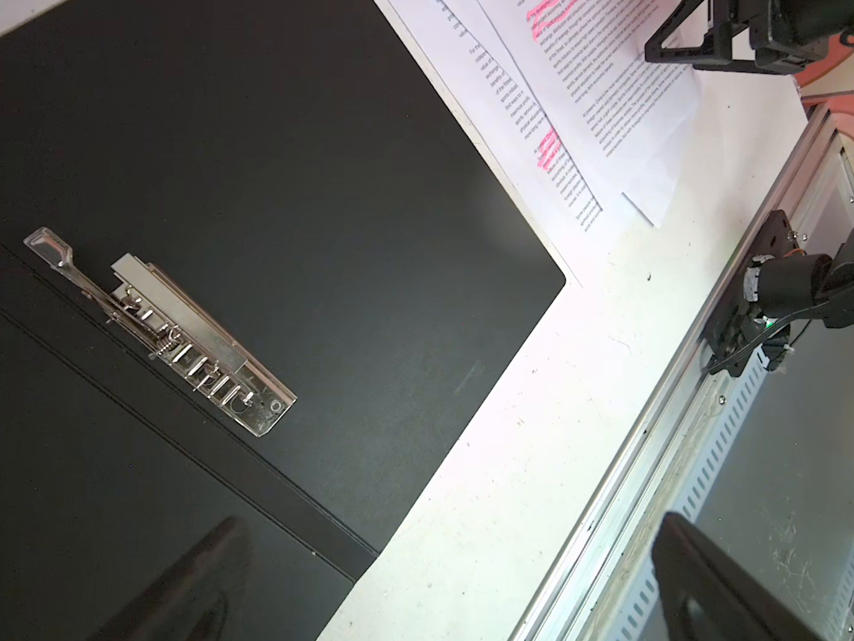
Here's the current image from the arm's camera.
To place the files at (588, 55) at the folder at (297, 163), the robot would have to move it horizontally to the left in the image.
The folder at (297, 163) is the target; the vertical direction the files at (588, 55) needs to travel in the image is down.
the folder at (297, 163) is the destination; in depth from the camera, the files at (588, 55) goes closer
